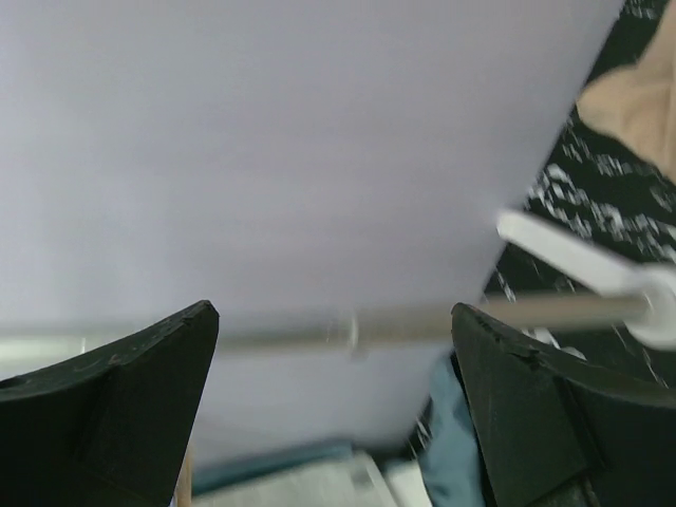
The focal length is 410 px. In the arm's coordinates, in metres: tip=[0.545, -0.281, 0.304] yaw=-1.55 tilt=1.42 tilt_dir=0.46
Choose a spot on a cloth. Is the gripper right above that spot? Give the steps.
Cloth: at (627, 105)
Going straight down, the gripper lands: right of the image
Gap right in the image ≈ -0.037 m
Gap up in the image ≈ 0.167 m
Image right, in the arm's axes = (cos(yaw), sin(yaw)) = (cos(-1.55), sin(-1.55)) = (0.021, -1.000)
Image up, in the arm's axes = (-sin(yaw), cos(yaw)) = (1.000, 0.021)
Move = gap right × image right + gap up × image up = -0.037 × (0.021, -1.000) + 0.167 × (1.000, 0.021) = (0.166, 0.041) m
New position = tip + move = (0.545, -0.281) + (0.166, 0.041) = (0.711, -0.240) m
Distance to move = √(0.166² + 0.041²) = 0.171 m
Lined up (within 0.02 m)? 0.171 ≥ 0.02, so no
